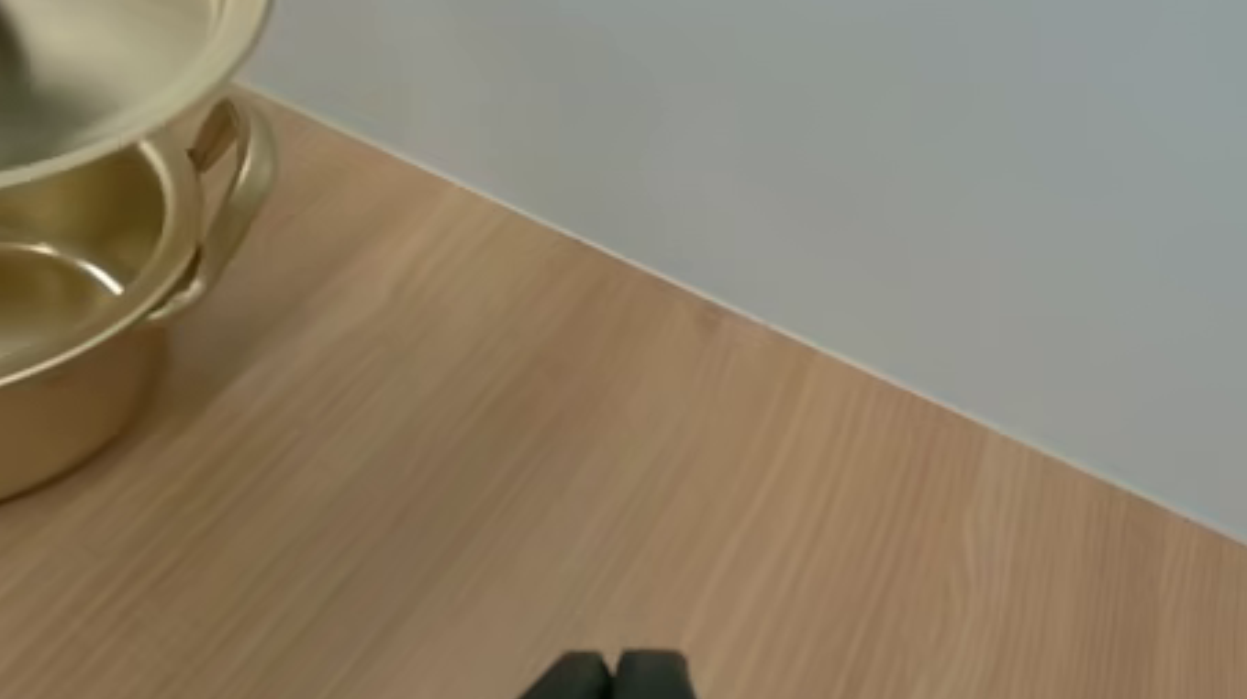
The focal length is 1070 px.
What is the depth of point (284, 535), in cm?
33.9
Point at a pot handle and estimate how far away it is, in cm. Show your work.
Location: (235, 127)
Endpoints: (197, 301), (248, 104)
Size in the image = sqrt((248 - 197)**2 + (301 - 104)**2) = 203 px
Physical size ~ 6.3 cm
Distance from the camera = focal length * physical size / size in the image = 1070 * 6.3 / 203 = 33.2 cm
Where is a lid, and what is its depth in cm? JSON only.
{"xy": [125, 6], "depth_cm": 29.7}
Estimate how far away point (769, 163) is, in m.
0.42
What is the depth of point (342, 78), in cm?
47.1
